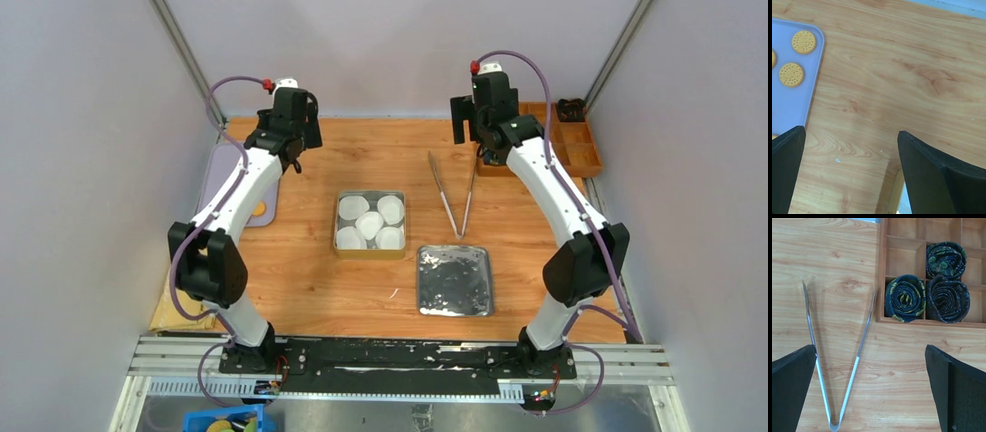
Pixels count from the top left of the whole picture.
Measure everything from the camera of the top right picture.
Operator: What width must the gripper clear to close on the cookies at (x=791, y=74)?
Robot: 5.1 centimeters
